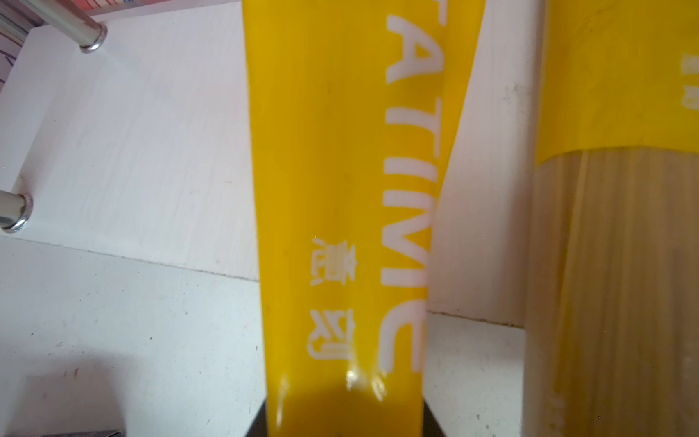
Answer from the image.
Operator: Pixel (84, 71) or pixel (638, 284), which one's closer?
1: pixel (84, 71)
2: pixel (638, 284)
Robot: 2
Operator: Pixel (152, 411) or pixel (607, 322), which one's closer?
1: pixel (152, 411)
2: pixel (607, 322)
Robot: 2
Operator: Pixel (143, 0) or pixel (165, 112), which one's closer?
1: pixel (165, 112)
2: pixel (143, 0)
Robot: 1
